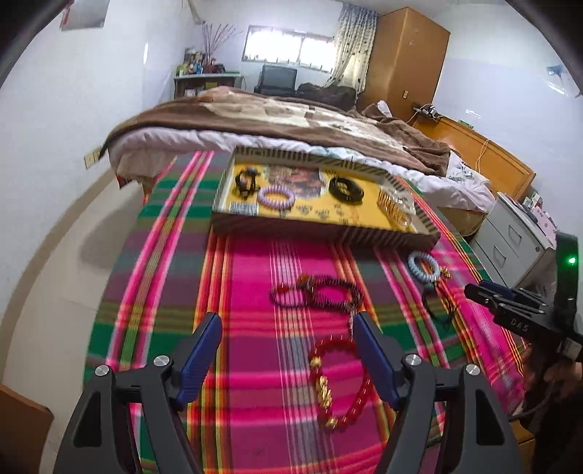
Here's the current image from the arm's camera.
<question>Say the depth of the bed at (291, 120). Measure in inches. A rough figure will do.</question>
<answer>Somewhere near 38 in.</answer>
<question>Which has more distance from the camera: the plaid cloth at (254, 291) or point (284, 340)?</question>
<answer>It's the plaid cloth at (254, 291).</answer>
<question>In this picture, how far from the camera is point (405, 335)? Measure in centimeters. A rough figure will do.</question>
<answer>Approximately 20 cm.</answer>
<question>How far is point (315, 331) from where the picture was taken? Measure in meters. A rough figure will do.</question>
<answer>Depth: 0.19 m.</answer>
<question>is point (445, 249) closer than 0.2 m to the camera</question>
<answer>no</answer>
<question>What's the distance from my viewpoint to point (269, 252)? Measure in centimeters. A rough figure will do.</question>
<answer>Roughly 25 cm from the viewpoint.</answer>
